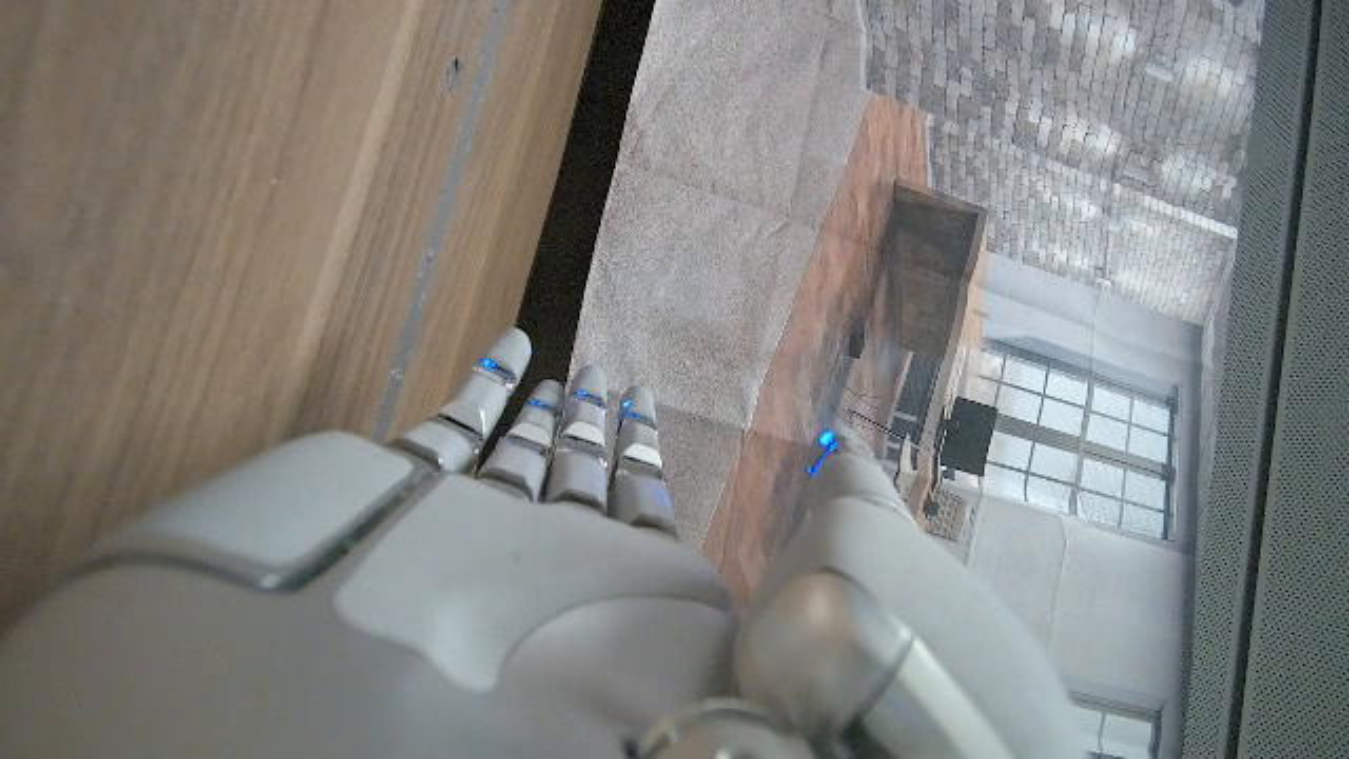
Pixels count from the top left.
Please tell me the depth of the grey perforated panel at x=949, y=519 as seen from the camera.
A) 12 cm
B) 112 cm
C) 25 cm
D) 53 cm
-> D)
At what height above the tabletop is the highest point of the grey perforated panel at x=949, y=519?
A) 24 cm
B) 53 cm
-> B)
